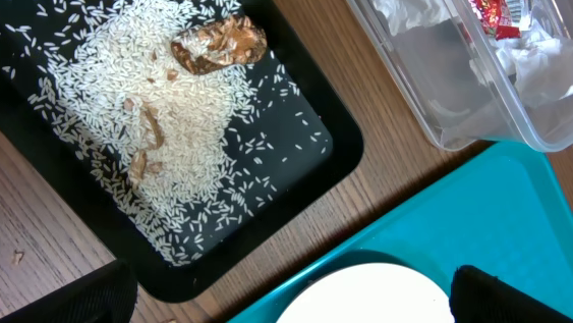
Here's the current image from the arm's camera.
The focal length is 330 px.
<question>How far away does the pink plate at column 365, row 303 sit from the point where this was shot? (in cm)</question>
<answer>~28.4 centimeters.</answer>
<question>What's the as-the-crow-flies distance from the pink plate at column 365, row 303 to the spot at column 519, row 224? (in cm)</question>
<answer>~17.6 centimeters.</answer>
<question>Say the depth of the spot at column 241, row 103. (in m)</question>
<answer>~0.263 meters.</answer>
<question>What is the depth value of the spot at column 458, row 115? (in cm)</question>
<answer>~26.8 centimeters.</answer>
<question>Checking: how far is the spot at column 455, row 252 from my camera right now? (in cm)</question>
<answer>~30.7 centimeters.</answer>
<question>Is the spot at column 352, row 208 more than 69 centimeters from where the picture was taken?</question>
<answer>No.</answer>
